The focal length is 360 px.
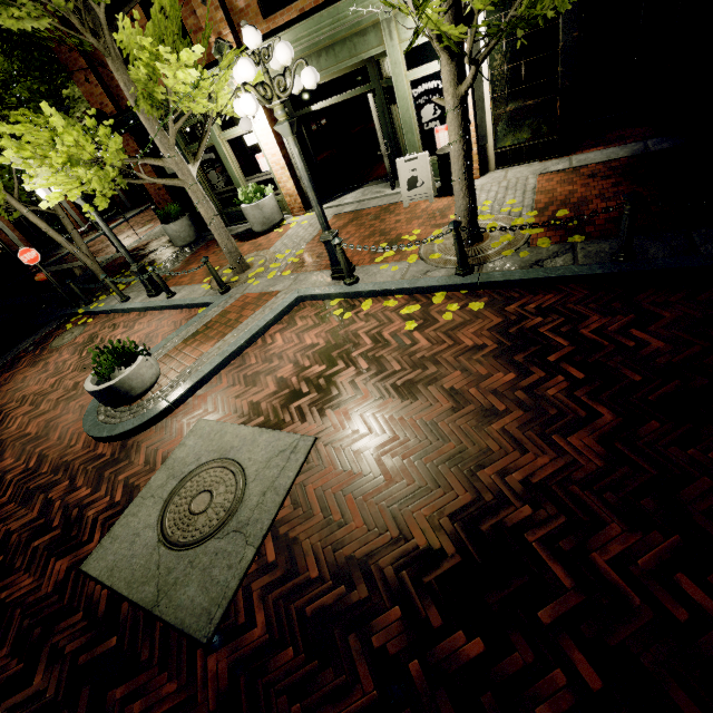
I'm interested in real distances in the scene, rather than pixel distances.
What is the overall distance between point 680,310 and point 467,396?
249 centimetres

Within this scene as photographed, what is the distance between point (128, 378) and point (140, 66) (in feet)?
14.6

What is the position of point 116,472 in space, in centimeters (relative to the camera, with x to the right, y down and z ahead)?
(-330, 160, 490)

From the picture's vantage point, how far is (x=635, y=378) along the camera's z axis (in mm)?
3459

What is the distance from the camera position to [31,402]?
7445 millimetres

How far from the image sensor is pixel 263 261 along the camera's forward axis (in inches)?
348

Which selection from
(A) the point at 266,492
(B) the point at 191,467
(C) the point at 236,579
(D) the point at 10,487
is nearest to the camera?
(C) the point at 236,579

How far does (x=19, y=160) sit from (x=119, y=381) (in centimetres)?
396

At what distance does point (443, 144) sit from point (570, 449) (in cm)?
778

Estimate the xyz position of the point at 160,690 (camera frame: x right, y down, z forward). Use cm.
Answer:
(-153, 261, 279)

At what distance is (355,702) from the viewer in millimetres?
2373

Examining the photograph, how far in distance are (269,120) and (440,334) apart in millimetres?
8038

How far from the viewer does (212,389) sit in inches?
223

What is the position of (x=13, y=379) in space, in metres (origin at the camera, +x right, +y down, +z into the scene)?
(-8.42, 0.56, 8.76)

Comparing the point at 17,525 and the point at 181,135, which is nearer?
the point at 17,525

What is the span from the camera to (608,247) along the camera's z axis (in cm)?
486

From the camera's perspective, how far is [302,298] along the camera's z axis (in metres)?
6.83

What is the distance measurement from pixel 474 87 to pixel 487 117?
645 millimetres

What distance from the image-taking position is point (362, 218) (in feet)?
29.2

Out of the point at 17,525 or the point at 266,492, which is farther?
the point at 17,525

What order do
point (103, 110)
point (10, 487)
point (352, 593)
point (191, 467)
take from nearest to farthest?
point (352, 593), point (191, 467), point (10, 487), point (103, 110)

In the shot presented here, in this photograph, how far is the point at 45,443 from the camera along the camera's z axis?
6.06 meters

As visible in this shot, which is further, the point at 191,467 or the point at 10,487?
the point at 10,487
